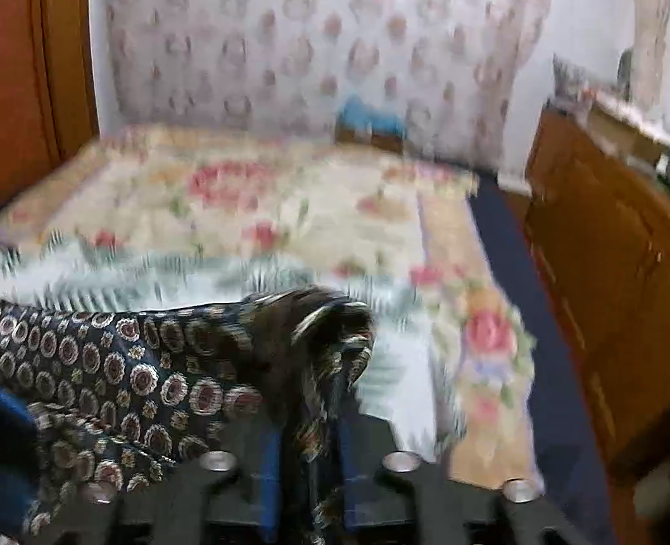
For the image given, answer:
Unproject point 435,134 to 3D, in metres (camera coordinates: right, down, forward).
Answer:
(0.510, -0.692, 1.845)

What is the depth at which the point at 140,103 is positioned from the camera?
1.826 m

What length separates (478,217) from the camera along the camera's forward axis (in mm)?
1103

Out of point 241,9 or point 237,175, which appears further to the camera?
point 241,9

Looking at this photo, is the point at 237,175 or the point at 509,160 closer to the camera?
the point at 237,175

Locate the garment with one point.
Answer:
(121,363)

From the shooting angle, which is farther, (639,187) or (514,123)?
(514,123)

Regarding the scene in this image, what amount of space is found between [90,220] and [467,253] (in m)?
0.966

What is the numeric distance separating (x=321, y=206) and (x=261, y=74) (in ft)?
3.645

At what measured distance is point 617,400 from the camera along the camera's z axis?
3.044ft

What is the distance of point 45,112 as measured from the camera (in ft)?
3.198

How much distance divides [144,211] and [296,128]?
3.801 feet

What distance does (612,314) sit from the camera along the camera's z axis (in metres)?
1.040

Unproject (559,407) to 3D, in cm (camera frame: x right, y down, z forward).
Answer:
(40.9, 23.6, 59.3)

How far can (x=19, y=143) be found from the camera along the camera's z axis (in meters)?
0.891

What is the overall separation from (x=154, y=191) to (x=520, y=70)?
173.7 cm

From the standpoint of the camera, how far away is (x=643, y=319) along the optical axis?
2.887 feet

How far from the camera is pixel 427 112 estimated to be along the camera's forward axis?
1787mm
